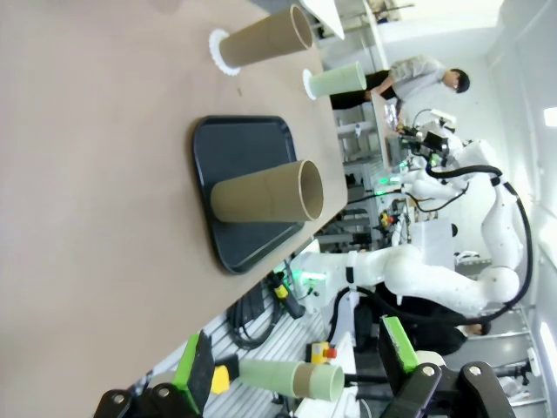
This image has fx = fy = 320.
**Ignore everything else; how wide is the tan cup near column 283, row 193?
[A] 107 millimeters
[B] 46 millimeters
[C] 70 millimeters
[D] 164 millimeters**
C

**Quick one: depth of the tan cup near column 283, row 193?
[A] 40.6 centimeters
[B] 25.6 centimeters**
A

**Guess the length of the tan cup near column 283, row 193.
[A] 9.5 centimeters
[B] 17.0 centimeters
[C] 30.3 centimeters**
B

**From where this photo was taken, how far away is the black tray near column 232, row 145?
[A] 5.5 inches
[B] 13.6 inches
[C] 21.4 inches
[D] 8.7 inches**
C

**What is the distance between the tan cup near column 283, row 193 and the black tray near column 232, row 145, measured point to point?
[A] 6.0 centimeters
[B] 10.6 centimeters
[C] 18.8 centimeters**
C

